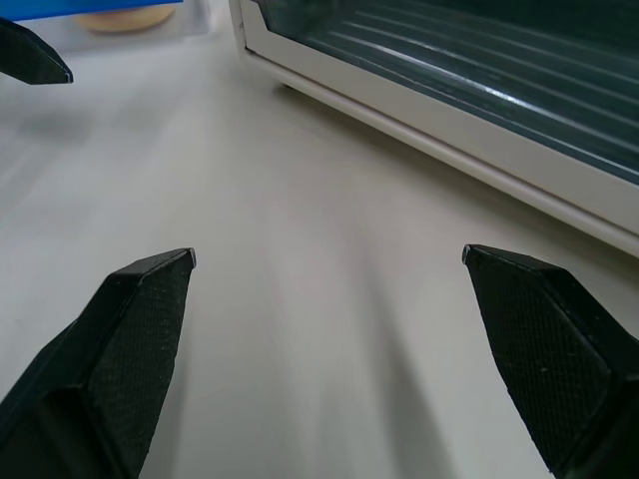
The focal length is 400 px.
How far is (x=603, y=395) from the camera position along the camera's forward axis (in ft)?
0.188

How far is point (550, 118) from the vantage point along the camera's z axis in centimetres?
18.4

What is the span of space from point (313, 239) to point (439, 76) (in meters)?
0.119

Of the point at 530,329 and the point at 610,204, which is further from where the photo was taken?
the point at 610,204

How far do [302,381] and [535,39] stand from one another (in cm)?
23.6

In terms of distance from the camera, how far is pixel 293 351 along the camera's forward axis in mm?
143

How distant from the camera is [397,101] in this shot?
0.613 feet

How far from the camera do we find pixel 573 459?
0.063 m

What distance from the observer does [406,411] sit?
0.416 ft

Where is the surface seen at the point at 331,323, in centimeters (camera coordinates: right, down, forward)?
(0.7, 3.3, 15.0)

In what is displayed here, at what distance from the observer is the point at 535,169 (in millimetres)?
157

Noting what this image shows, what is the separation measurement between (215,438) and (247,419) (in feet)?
0.037

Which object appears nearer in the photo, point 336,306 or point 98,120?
point 336,306

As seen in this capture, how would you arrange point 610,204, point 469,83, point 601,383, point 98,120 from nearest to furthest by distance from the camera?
point 601,383, point 610,204, point 469,83, point 98,120

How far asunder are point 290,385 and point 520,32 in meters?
0.243

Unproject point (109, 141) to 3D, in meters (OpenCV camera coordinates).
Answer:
(-0.128, -0.061, 0.245)

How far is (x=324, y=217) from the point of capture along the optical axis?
19.0 cm

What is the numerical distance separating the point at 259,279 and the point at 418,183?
3.82 inches

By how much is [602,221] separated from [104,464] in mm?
173

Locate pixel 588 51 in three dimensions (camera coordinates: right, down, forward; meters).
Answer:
(0.154, -0.104, 0.217)

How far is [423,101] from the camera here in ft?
0.586

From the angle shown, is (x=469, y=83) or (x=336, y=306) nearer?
(x=336, y=306)

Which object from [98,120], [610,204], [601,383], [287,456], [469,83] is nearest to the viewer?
[601,383]
